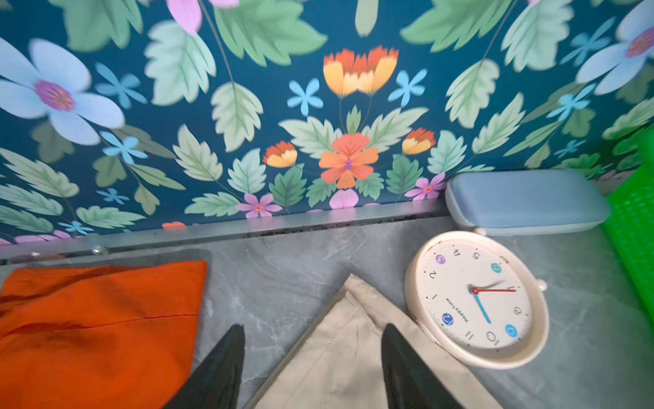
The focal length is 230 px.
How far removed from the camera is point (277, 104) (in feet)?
0.686

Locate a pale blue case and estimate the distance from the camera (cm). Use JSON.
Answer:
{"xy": [524, 202], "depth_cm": 27.9}

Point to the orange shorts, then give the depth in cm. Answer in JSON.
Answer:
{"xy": [95, 329], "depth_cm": 23.4}

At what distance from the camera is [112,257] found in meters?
0.300

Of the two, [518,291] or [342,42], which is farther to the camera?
[518,291]

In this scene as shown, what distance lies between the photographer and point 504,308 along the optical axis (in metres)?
0.228

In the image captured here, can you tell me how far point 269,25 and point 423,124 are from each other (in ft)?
0.569

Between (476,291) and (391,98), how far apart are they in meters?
0.201

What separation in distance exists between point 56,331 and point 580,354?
1.744 feet

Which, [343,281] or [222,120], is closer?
[222,120]

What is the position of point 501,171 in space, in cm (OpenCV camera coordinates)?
(26.2, -4.6, 31.7)

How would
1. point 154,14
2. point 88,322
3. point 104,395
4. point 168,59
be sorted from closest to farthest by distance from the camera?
point 154,14 → point 168,59 → point 104,395 → point 88,322

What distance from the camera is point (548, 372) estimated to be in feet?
0.738

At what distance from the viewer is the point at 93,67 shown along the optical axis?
6.73 inches

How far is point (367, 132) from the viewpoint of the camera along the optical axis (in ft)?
0.801

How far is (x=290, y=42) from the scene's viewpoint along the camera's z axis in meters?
0.172

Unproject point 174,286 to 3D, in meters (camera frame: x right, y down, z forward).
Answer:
(-0.156, 0.083, 0.258)

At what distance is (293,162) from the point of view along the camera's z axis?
26.8 centimetres

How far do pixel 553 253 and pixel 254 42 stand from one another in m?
0.399

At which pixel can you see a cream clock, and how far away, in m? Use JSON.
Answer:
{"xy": [474, 298], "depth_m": 0.234}
